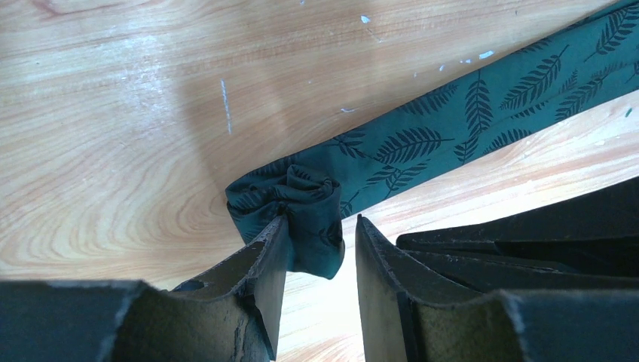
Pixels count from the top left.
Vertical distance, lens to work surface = 146 millimetres.
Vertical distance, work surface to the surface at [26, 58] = 0 millimetres.
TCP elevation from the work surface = 25 millimetres.
